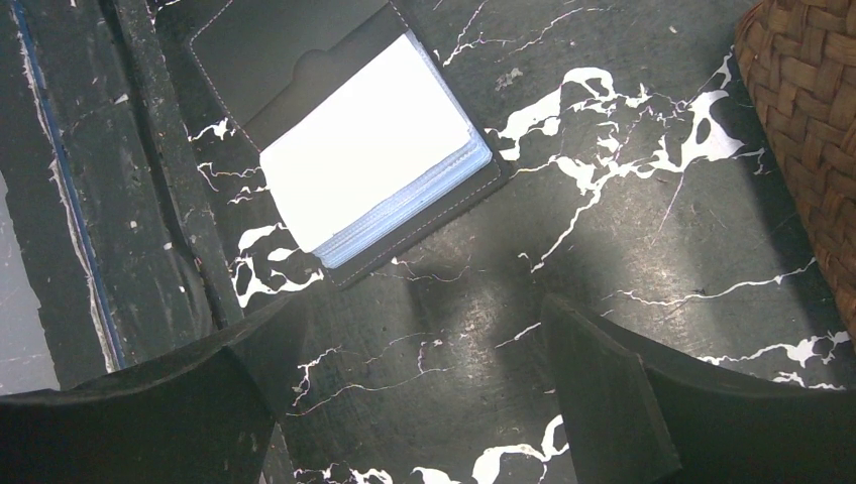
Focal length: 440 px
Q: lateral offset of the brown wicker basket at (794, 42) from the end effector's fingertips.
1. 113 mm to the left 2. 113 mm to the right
2.

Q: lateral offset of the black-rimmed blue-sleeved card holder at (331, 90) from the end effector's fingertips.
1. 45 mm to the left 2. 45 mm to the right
1.

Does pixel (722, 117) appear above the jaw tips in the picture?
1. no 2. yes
2.

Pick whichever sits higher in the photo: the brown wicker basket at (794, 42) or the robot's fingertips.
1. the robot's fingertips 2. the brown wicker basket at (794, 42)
2.

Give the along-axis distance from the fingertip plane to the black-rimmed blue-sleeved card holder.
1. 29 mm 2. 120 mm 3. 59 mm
2.

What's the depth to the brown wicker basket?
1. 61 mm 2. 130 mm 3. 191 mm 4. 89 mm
2.

